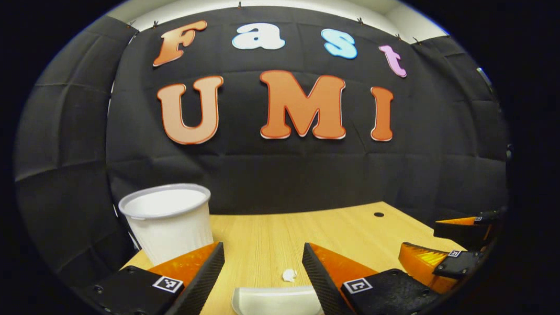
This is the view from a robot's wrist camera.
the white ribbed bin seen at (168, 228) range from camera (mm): 226
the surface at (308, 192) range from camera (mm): 651
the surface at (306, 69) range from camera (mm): 559
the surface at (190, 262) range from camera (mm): 82
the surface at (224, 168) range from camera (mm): 564
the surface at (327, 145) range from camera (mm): 623
